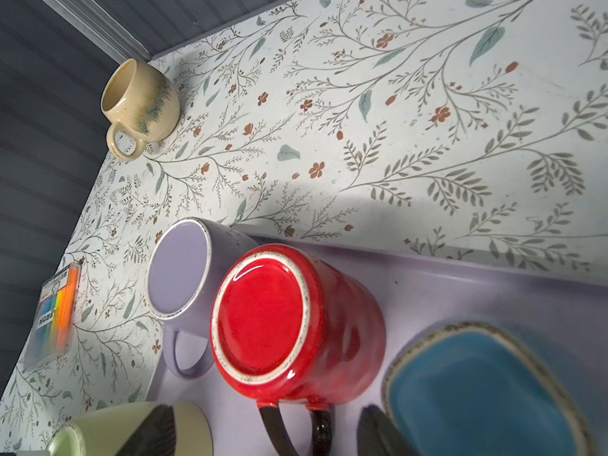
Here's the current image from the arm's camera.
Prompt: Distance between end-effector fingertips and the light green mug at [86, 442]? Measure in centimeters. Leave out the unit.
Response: 18.2

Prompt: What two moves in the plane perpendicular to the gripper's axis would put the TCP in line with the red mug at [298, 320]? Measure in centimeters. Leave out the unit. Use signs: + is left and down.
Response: (-1.8, 2.4)

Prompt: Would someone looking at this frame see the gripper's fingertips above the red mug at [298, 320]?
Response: no

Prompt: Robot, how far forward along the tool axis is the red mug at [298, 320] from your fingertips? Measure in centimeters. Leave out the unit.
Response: 7.0

